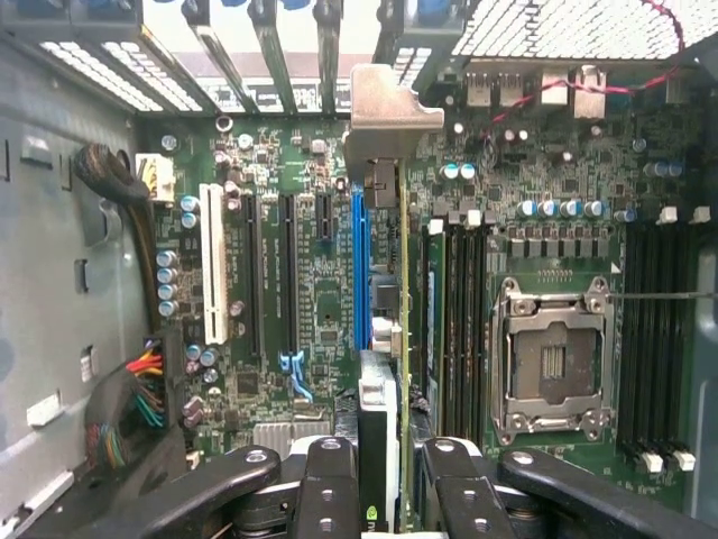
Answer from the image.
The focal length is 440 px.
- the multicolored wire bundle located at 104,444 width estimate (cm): 1.4
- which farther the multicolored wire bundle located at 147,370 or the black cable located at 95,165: multicolored wire bundle
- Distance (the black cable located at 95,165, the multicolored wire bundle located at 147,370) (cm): 9.9
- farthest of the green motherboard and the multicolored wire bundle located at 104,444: green motherboard
